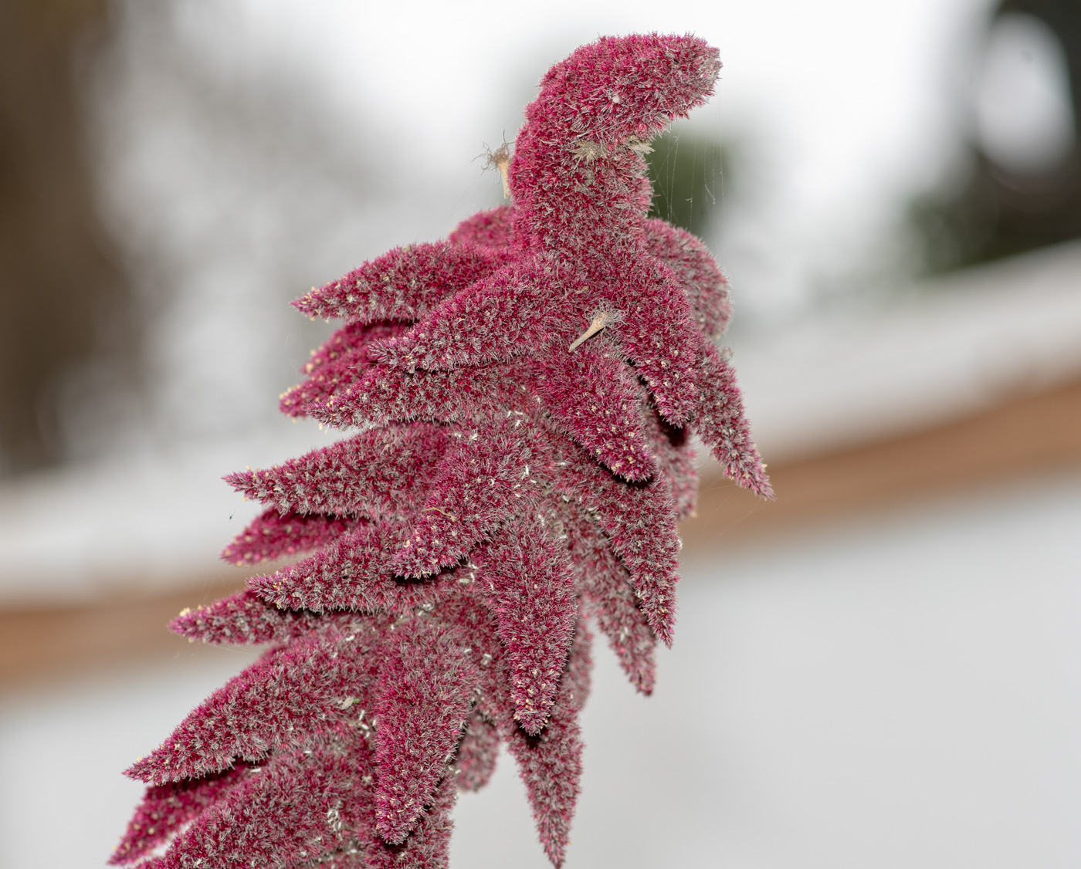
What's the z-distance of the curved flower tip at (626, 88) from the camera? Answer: about 26 cm
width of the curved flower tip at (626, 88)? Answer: about 2 cm
